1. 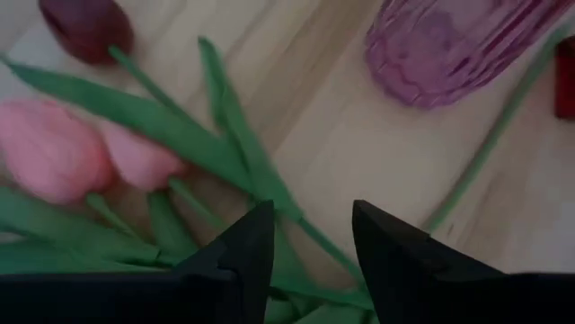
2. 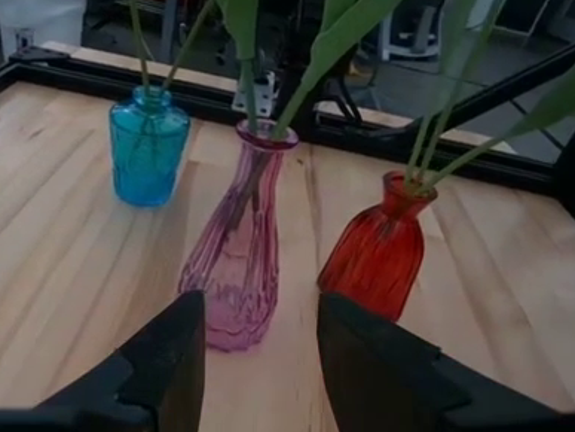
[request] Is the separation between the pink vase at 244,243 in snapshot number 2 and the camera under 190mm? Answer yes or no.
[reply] no
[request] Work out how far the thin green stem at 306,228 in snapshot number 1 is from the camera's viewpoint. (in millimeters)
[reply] The estimated depth of the thin green stem at 306,228 in snapshot number 1 from the camera is 148mm.
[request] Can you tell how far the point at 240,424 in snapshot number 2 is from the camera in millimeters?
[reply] The camera is separated from the point at 240,424 in snapshot number 2 by 274mm.
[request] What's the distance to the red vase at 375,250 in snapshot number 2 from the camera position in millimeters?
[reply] The red vase at 375,250 in snapshot number 2 sits 347mm from the camera.
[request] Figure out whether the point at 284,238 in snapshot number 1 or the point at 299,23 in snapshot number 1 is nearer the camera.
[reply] The nearer to the camera, of the point at 299,23 in snapshot number 1 and the point at 284,238 in snapshot number 1, is the point at 284,238 in snapshot number 1.
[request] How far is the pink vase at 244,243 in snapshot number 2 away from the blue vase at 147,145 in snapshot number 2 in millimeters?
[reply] The Euclidean distance from the pink vase at 244,243 in snapshot number 2 to the blue vase at 147,145 in snapshot number 2 measures 155mm.
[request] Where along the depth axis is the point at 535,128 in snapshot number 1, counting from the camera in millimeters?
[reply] Relative to the camera, the point at 535,128 in snapshot number 1 sits at a depth of 172mm.
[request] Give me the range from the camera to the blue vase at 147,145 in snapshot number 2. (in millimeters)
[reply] The blue vase at 147,145 in snapshot number 2 sits 398mm from the camera.
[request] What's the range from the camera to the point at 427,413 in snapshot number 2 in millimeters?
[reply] Along the camera's viewing axis, the point at 427,413 in snapshot number 2 is 64mm out.
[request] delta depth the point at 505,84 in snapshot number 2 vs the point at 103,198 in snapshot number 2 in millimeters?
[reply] With the point at 103,198 in snapshot number 2 set to zero depth, the point at 505,84 in snapshot number 2 sits at 181mm.
